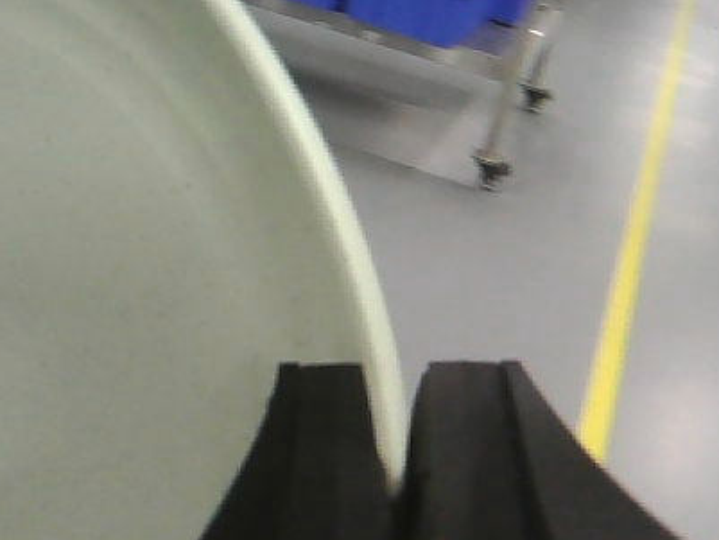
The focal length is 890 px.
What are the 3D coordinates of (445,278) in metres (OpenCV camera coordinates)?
(0.205, 0.021, 2.115)

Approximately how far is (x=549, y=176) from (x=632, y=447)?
107.3cm

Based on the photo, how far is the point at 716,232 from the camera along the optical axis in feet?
7.979

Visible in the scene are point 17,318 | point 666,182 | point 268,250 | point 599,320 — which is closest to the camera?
point 268,250

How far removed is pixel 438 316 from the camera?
198.7 cm

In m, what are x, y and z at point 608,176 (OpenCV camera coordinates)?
(0.755, -0.282, 2.645)

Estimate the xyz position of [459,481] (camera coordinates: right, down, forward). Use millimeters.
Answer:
(10, 21, 89)

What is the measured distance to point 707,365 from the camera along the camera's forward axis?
191.4 cm

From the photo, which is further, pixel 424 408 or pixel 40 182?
pixel 40 182

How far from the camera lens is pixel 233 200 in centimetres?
13.7

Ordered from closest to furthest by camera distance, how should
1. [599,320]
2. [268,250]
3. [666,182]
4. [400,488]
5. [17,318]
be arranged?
[400,488], [268,250], [17,318], [599,320], [666,182]

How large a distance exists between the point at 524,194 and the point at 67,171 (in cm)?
237.3

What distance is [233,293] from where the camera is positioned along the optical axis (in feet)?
0.462

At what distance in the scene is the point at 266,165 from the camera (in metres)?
0.129

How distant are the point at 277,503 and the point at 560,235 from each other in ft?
7.496

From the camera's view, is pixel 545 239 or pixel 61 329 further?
pixel 545 239

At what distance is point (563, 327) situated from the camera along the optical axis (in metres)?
1.987

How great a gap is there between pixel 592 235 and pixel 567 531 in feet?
7.632

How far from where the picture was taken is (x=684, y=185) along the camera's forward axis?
2.672 metres

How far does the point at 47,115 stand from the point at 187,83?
3.2cm

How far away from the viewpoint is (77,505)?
0.160 m

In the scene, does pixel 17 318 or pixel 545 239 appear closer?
pixel 17 318
